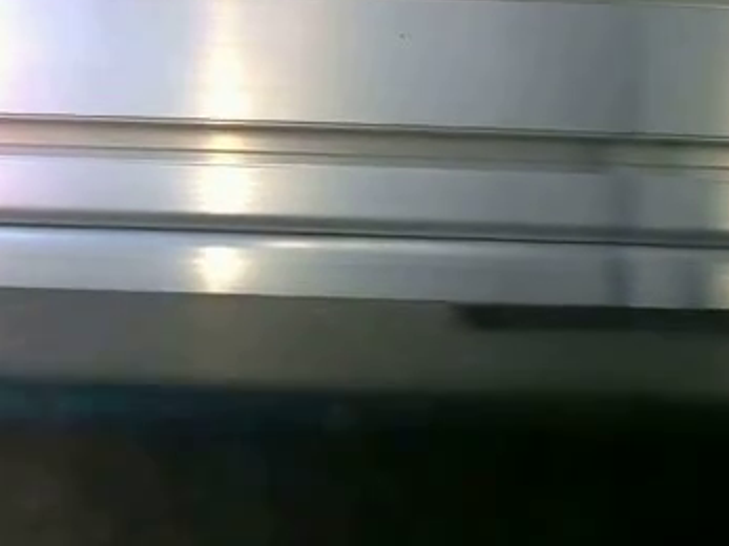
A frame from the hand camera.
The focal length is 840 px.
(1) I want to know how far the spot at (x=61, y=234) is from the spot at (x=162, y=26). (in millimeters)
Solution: 57
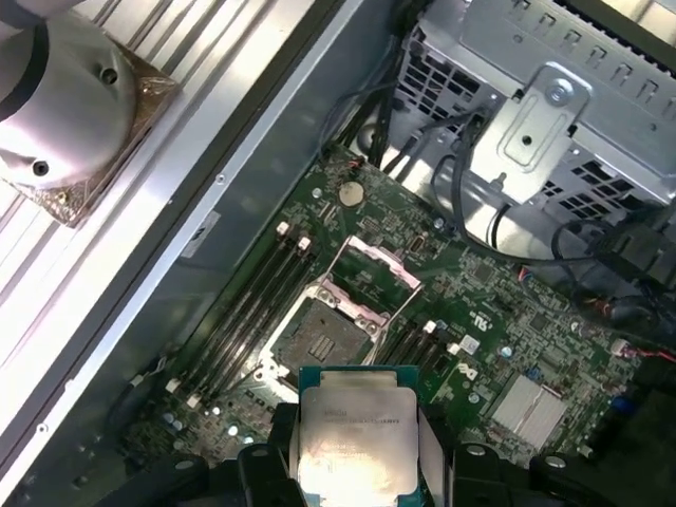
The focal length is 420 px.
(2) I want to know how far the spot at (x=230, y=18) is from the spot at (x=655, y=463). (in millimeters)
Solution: 472
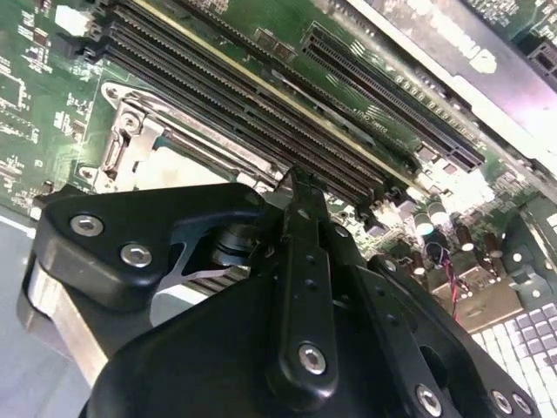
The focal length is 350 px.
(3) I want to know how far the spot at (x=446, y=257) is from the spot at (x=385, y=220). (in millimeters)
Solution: 42
